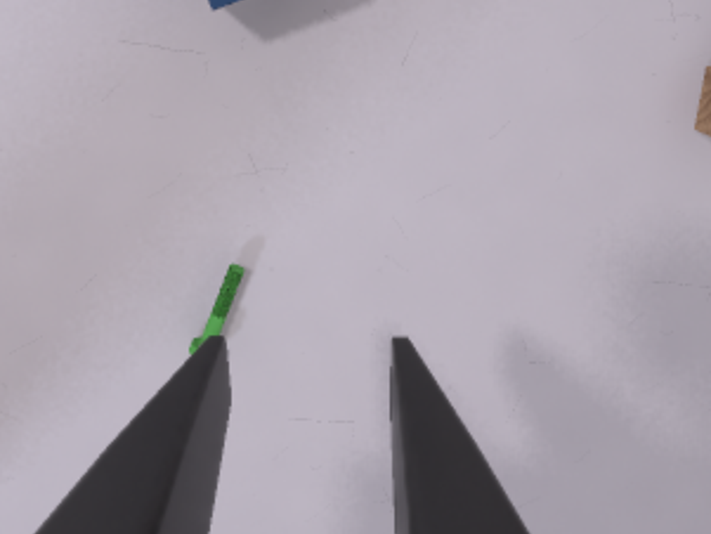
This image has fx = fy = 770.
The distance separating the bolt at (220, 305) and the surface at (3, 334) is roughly 8 cm.
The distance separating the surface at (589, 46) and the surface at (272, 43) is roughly 11 cm.
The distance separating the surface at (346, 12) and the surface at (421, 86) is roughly 4 cm.
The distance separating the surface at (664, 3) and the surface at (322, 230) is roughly 15 cm.
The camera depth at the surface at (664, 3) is 27 cm.
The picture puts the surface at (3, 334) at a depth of 28 cm.
